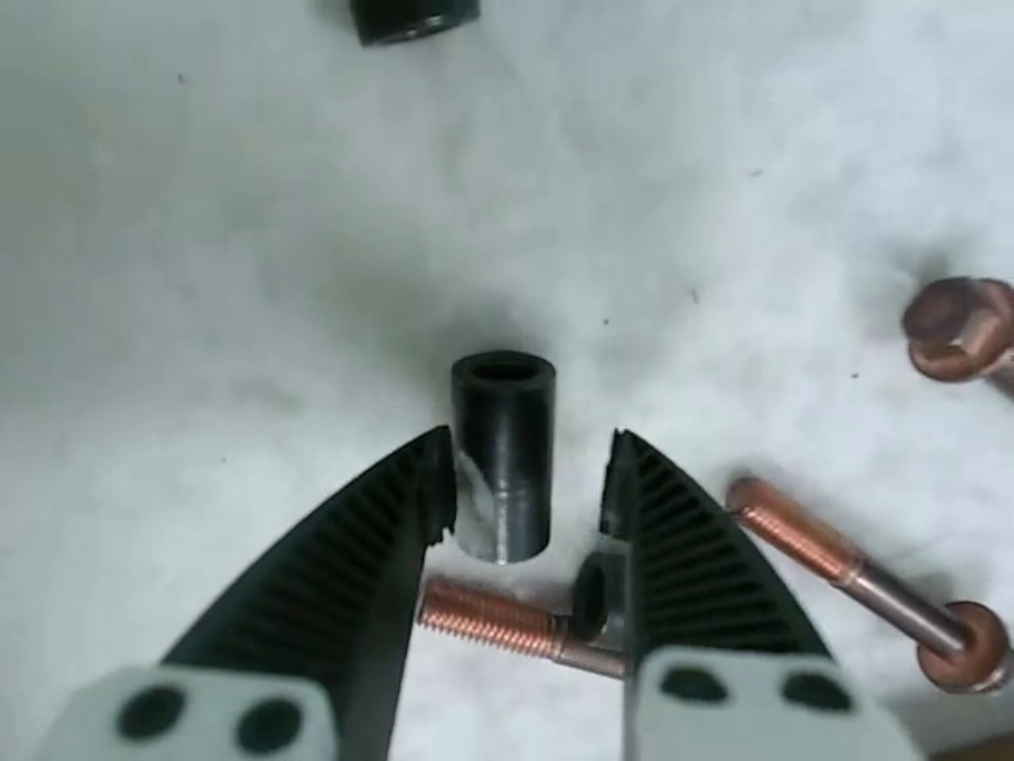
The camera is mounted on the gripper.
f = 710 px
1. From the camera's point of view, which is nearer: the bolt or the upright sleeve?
upright sleeve
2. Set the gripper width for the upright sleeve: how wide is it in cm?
1.8
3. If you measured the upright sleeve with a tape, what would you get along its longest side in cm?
4.0
